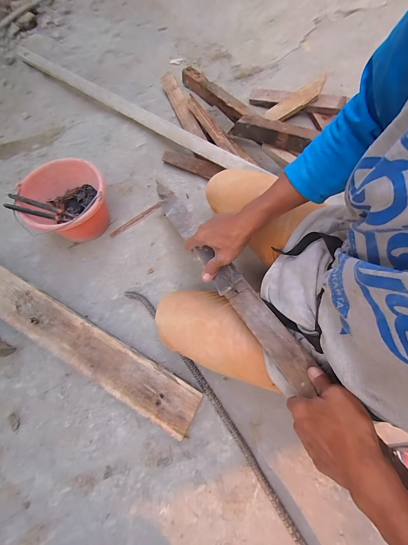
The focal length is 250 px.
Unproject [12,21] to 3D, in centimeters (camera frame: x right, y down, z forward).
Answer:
(-95.5, -125.2, 126.2)

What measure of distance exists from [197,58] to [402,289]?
140.3 cm

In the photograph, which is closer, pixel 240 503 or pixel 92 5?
pixel 240 503

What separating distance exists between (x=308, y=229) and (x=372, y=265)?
0.909ft

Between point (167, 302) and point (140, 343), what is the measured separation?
0.554ft

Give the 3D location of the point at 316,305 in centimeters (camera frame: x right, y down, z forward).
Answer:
(17.1, 5.1, 38.4)

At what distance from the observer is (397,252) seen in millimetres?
228

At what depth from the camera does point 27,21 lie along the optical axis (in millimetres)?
1269

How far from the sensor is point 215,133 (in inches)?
34.33

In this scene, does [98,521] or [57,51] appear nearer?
[98,521]

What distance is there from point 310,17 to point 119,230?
1203 mm

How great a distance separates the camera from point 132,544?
1.768ft

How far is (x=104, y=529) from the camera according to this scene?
1.802ft

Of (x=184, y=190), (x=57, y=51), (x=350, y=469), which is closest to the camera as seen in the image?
(x=350, y=469)

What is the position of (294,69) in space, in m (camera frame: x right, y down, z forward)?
(0.360, -0.804, 1.003)

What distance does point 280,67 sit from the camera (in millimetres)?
1035

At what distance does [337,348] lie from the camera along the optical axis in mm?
300

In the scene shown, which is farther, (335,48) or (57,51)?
(57,51)

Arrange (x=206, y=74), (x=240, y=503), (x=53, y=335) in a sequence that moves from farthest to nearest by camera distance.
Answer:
(x=206, y=74), (x=53, y=335), (x=240, y=503)

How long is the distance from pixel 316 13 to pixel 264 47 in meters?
0.237

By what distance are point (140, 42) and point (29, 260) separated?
45.69 inches

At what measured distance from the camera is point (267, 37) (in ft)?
3.672

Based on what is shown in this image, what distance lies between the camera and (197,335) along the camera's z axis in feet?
1.670
